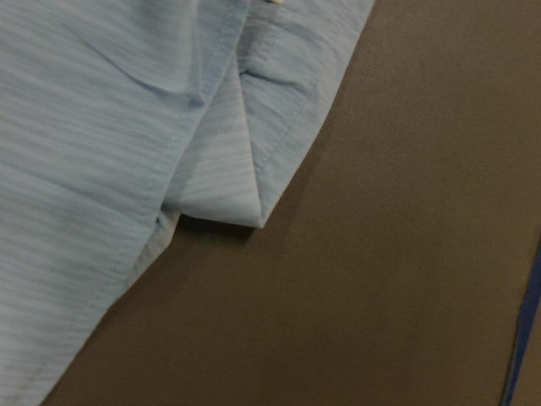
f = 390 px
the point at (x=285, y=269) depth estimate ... 177 mm.
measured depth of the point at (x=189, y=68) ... 171 mm.
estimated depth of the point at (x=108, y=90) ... 164 mm.
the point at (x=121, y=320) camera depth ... 161 mm.
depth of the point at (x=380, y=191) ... 190 mm.
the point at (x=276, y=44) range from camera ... 182 mm.
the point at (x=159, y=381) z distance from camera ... 161 mm.
